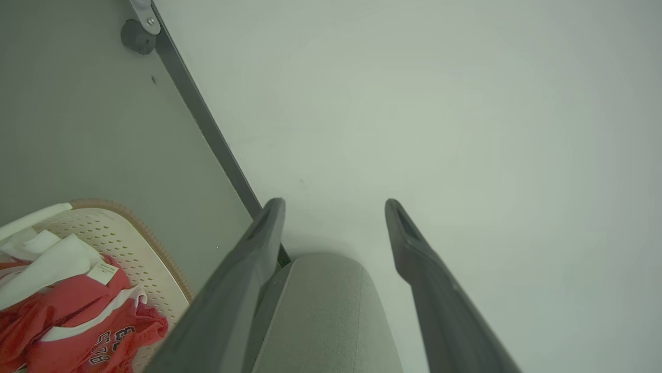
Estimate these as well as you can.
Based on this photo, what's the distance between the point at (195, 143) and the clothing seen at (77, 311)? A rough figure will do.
447 millimetres.
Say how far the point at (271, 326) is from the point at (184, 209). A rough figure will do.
366 millimetres.
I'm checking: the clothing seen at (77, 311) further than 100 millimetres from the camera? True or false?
True.
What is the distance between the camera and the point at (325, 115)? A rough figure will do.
601 millimetres.
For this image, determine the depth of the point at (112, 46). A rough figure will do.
479 millimetres.
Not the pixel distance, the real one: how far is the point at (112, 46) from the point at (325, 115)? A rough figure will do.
455 millimetres.
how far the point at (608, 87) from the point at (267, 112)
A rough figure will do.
733 millimetres.
